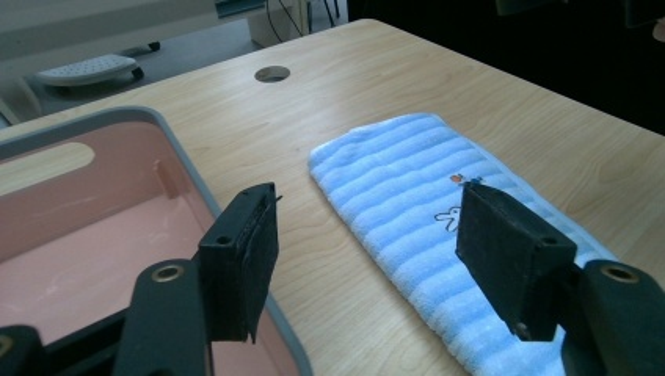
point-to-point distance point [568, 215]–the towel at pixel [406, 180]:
13.7 centimeters.
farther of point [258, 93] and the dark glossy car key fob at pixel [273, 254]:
Dark glossy car key fob not found.
